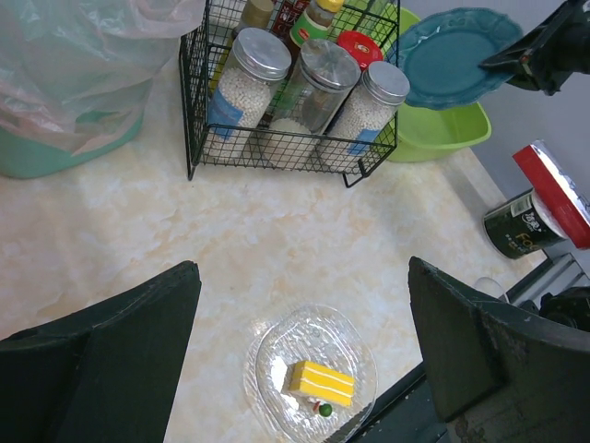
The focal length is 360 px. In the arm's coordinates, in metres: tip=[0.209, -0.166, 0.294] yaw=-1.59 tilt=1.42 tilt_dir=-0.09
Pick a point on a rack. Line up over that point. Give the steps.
Rack: at (204, 46)
Spot straight below the gripper: (196, 366)
Error right in the picture ≈ -0.060 m (measured in the arm's xy plane; from this camera angle, the point appears right of the landing spot)
Error up in the picture ≈ 0.283 m
Picture right, in the arm's axes = (cos(yaw), sin(yaw)) = (cos(-1.59), sin(-1.59)) = (-0.019, -1.000)
Picture up, in the arm's axes = (-sin(yaw), cos(yaw)) = (1.000, -0.019)
Move = error right · picture right + error up · picture up = -0.060 · (-0.019, -1.000) + 0.283 · (1.000, -0.019) = (0.284, 0.055) m
Goal = tip + move = (0.209, -0.166) + (0.284, 0.055) = (0.493, -0.111) m
Length of the move = √(0.284² + 0.055²) = 0.289 m
Lined up before the move (within 0.02 m)? 0.289 ≥ 0.02, so no
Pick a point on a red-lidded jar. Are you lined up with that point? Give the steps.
Red-lidded jar: at (359, 45)
Spot straight below the gripper: (196, 366)
Error right in the picture ≈ 0.120 m
Error up in the picture ≈ 0.363 m
Picture right, in the arm's axes = (cos(yaw), sin(yaw)) = (cos(-1.59), sin(-1.59)) = (-0.019, -1.000)
Picture up, in the arm's axes = (-sin(yaw), cos(yaw)) = (1.000, -0.019)
Move = error right · picture right + error up · picture up = 0.120 · (-0.019, -1.000) + 0.363 · (1.000, -0.019) = (0.361, -0.127) m
Goal = tip + move = (0.209, -0.166) + (0.361, -0.127) = (0.570, -0.293) m
Length of the move = √(0.361² + (-0.127)²) = 0.383 m
Lined up (within 0.02 m)? 0.383 ≥ 0.02, so no
